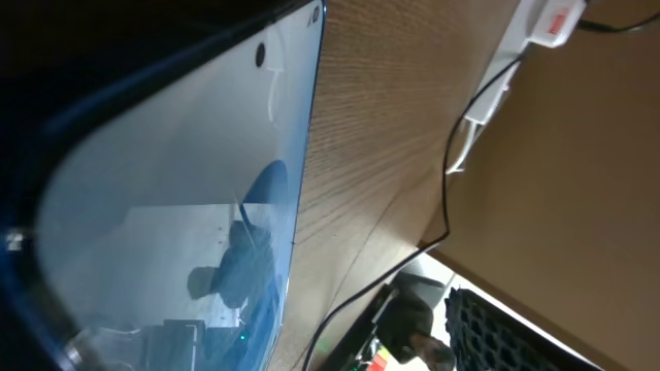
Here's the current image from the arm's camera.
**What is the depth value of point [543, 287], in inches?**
28.3 inches

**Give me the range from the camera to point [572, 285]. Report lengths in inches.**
27.3 inches

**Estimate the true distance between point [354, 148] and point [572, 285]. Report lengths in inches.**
30.2 inches

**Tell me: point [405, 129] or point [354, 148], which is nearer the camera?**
point [354, 148]

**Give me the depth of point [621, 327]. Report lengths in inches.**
26.5 inches

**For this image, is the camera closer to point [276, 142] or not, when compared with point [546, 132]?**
yes

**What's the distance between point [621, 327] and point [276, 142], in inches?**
34.9 inches

